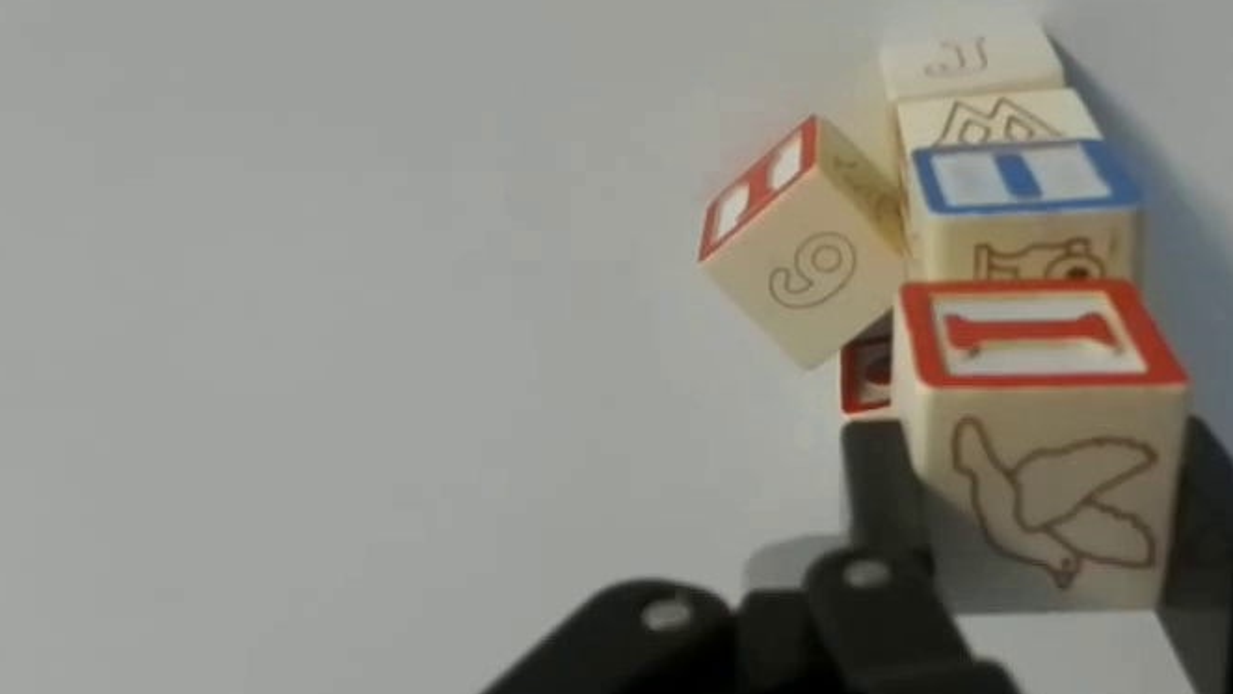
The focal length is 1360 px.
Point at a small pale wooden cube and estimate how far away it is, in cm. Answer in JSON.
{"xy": [800, 244], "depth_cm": 24.3}
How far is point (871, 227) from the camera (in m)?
0.241
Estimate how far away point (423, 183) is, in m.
0.269
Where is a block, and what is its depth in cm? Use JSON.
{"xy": [1040, 374], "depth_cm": 15.4}
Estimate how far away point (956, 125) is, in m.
0.215
